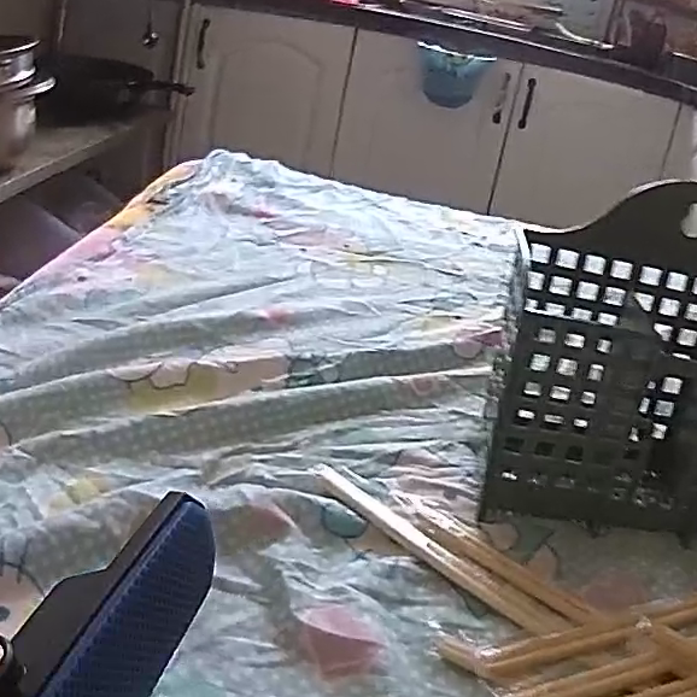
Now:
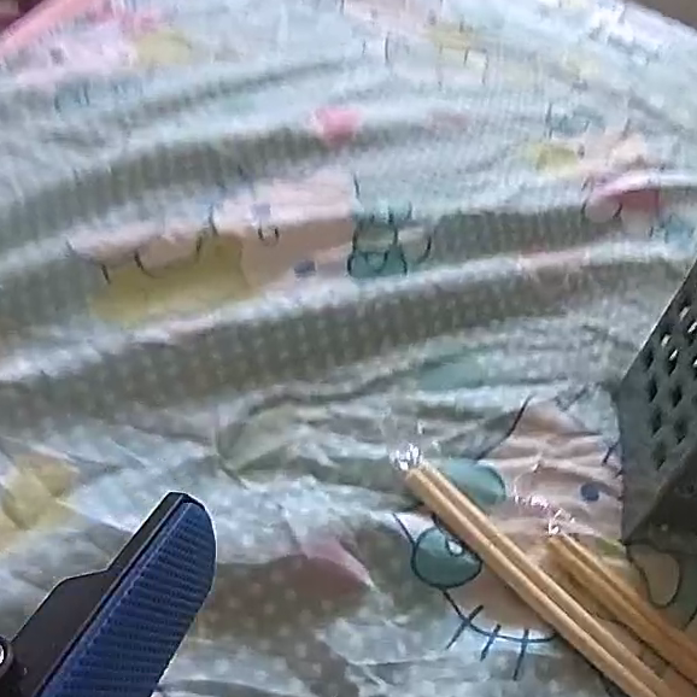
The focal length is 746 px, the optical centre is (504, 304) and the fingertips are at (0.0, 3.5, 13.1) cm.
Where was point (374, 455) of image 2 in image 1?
[301, 474]
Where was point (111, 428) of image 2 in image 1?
[136, 463]
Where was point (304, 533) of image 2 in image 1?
[252, 496]
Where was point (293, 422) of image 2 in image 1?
[249, 461]
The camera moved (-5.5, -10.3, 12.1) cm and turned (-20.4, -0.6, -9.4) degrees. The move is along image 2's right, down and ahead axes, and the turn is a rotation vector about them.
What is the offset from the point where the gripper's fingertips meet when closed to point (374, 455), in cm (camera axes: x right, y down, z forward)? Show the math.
Match in image 1: (301, 474)
Lens distortion: small
Corrected for the turn = (301, 474) rotated by (20.4, 0.6, 9.4) degrees = (308, 172)
Parallax in y = 172 - 455 = -283 px
Pixels from centre = 172 - 304 = -132 px
Depth = (focal length * move down - pixels from centre * move ahead) / parallax = (746 * (-10.3) - (-132) * 12.1) / (-283) = (-7683.8 - (-1597.2)) / (-283) = -6086.6 / (-283) = 21.5 cm
Right of the camera ~ -3.8 cm
Down from the camera ~ 4.5 cm
From the fingertips = (right, down, depth) - fingertips = (-3.8, 4.5, 21.5) - (0.0, 3.5, 13.1) = (-3.8, 1.0, 8.4) cm
Would the fingertips close on that exact spot? no
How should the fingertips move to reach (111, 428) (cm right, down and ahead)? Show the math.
Match in image 1: (136, 463)
Lens distortion: large, but it mostly cancels out here
Corrected for the turn = (136, 463) rotated by (20.4, 0.6, 9.4) degrees = (146, 134)
Parallax in y = 134 - 428 = -294 px
Pixels from centre = 134 - 304 = -170 px
Depth = (focal length * move down - pixels from centre * move ahead) / parallax = (746 * (-10.3) - (-170) * 12.1) / (-294) = (-7683.8 - (-2057)) / (-294) = -5626.8 / (-294) = 19.1 cm
Right of the camera ~ -11.3 cm
Down from the camera ~ 3.6 cm
From the fingertips = (right, down, depth) - fingertips = (-11.3, 3.6, 19.1) - (0.0, 3.5, 13.1) = (-11.3, 0.1, 6.0) cm
Would the fingertips close on that exact spot? no
